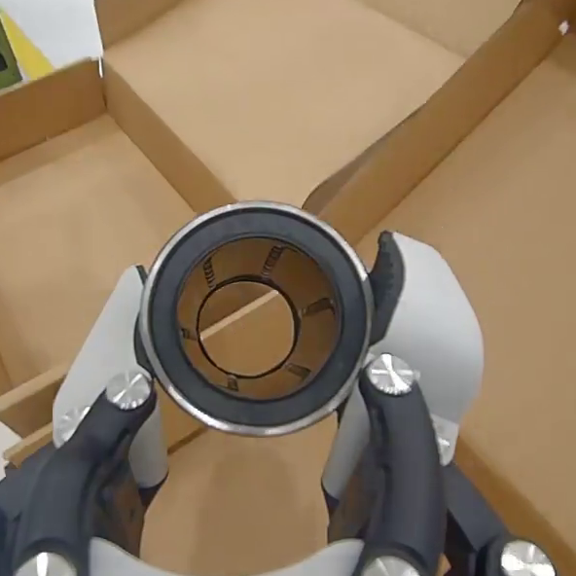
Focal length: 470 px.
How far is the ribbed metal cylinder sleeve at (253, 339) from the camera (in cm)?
10.3
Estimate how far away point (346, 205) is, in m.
0.262
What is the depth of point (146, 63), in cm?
44.0
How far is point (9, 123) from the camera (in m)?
0.461
